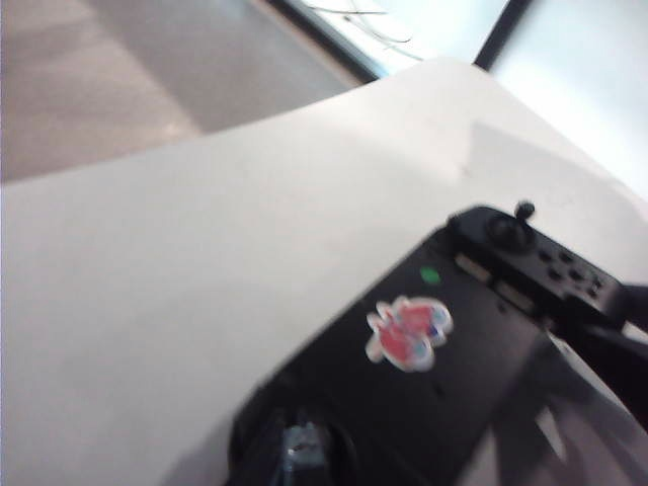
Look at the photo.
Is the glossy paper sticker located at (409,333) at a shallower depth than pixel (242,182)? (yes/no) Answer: yes
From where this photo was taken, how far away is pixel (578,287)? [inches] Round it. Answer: 10
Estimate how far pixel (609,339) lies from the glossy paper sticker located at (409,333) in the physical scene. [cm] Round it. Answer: 10
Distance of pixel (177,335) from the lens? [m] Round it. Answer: 0.21
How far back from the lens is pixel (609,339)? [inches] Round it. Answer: 9
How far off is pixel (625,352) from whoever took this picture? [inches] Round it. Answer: 9
